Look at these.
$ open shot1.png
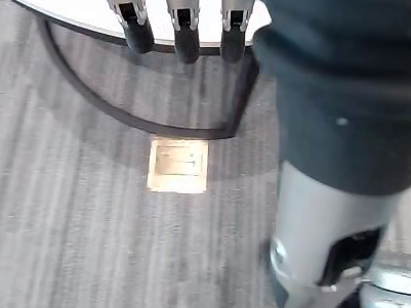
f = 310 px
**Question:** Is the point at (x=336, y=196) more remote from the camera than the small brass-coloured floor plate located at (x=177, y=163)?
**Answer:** No.

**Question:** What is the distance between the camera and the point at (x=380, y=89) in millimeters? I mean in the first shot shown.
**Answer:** 63

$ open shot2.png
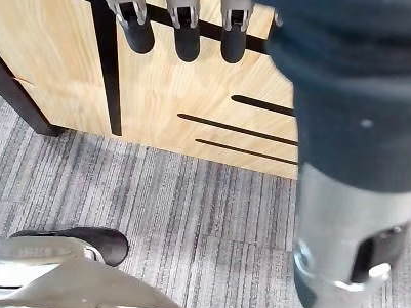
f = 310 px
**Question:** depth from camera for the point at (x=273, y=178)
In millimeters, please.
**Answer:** 769

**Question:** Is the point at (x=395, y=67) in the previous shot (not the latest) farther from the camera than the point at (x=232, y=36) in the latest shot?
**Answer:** No.

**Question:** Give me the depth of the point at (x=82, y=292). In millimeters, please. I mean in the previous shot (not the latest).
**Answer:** 636

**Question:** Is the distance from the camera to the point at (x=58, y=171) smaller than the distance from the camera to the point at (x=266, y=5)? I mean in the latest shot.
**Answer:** No.

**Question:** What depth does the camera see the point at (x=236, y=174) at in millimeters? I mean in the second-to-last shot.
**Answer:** 675

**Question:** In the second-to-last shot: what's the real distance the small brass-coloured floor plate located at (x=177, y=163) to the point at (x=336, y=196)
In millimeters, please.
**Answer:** 583

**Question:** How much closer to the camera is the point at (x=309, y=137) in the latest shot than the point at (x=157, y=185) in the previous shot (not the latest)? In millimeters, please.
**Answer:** 600

